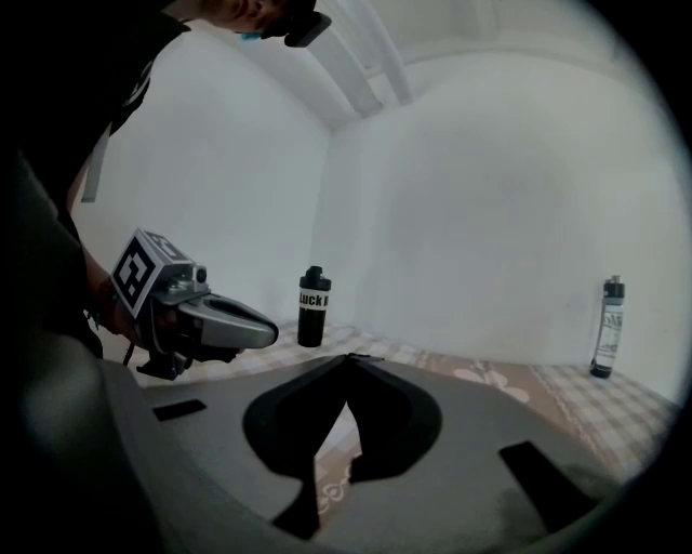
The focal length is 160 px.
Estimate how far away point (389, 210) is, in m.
0.577
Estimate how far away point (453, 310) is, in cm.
43.4
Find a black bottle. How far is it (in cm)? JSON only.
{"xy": [315, 308], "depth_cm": 41.1}
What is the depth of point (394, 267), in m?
0.550
